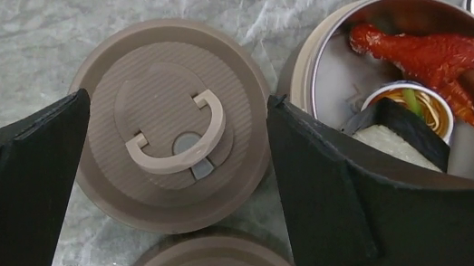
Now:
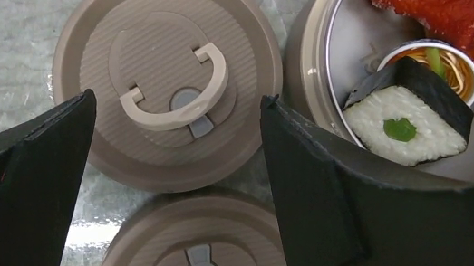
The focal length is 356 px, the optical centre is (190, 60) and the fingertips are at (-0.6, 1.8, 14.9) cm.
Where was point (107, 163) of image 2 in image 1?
[114, 206]
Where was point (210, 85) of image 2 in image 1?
[209, 129]
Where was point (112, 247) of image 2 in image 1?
out of view
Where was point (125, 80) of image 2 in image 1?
[130, 127]
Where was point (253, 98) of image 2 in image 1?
[248, 140]
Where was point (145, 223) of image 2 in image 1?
out of view
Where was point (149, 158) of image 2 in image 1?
[153, 201]
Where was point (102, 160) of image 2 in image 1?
[109, 204]
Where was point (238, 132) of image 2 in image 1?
[237, 172]
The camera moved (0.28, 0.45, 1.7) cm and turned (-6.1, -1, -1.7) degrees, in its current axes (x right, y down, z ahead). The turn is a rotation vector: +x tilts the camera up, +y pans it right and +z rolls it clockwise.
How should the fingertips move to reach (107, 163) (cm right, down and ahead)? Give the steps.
Same point in image 1: (114, 206)
Lens distortion: small
Corrected for the turn = (114, 206) rotated by (6.1, 1, 1.7) degrees = (120, 161)
Parallax in x = 120 - 107 = 13 px
Pixels from centre = 120 - 190 = -70 px
Depth = (focal length · move right - pixels from centre · move ahead) / parallax = (356 · 0.28 - (-70) · 1.7) / 13 = (99.68 - (-119)) / 13 = 218.68 / 13 = 16.8 cm
Right of the camera = (x - centre x) · depth / focal length = (107 - 190) · 16.8 / 356 = -3.9 cm
Down from the camera = (y - centre y) · depth / focal length = (163 - 60) · 16.8 / 356 = 4.9 cm
From the fingertips = (right, down, depth) - fingertips = (-3.9, 4.9, 16.8) - (-0.6, 1.8, 14.9) = (-3.3, 3.1, 1.9) cm
Between the fingers? no
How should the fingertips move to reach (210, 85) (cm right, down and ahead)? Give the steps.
Same point in image 1: (209, 129)
Lens distortion: small
Corrected for the turn = (209, 129) rotated by (6.1, 1, 1.7) degrees = (213, 91)
Parallax in y = 91 - 85 = 6 px, too small to triangulate
Estimated depth ≈ 15.9 cm
Right of the camera = (x - centre x) · depth / focal length = (210 - 190) · 15.9 / 356 = 0.9 cm
Down from the camera = (y - centre y) · depth / focal length = (85 - 60) · 15.9 / 356 = 1.1 cm
From the fingertips = (right, down, depth) - fingertips = (0.9, 1.1, 15.9) - (-0.6, 1.8, 14.9) = (1.5, -0.7, 1.0) cm
Between the fingers? maybe
